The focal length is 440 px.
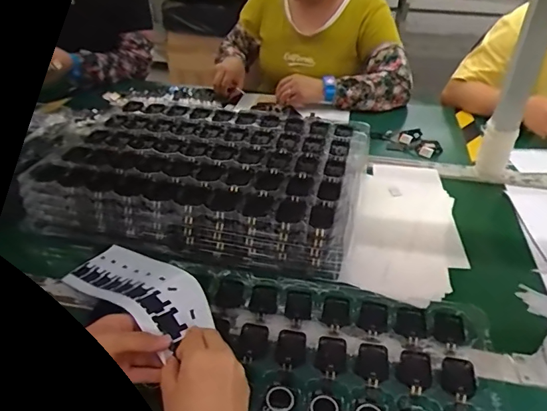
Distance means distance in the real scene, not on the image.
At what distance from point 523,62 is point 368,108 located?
1.337 ft

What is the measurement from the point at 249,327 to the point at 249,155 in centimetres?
30.9

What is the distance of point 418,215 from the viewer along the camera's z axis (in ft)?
2.467

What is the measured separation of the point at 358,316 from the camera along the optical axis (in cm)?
57.0

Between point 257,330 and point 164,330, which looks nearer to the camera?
point 164,330

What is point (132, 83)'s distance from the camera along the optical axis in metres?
1.285

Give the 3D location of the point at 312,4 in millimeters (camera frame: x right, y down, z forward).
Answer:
(97, -493, 1088)

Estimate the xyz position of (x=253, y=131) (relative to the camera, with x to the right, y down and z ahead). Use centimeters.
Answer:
(-3.7, -13.6, 81.2)

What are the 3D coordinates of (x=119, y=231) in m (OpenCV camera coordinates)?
(-0.229, 0.038, 0.658)

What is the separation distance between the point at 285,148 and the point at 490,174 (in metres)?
0.404

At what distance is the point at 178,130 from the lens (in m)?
0.813

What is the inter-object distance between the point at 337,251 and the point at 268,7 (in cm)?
75.8

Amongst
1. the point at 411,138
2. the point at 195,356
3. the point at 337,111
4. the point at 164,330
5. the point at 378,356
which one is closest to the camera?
the point at 195,356

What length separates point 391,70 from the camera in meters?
1.070

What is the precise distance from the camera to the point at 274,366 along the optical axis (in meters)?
0.490

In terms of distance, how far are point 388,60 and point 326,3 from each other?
20.8 cm

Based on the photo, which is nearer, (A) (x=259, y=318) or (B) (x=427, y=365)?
(B) (x=427, y=365)

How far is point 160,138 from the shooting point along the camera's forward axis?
0.787m

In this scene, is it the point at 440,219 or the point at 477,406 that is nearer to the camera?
the point at 477,406

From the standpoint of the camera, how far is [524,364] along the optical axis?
1.697 ft

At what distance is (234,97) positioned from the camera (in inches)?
45.96

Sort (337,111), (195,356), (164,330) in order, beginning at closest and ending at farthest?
(195,356), (164,330), (337,111)

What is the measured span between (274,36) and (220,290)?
0.784 meters
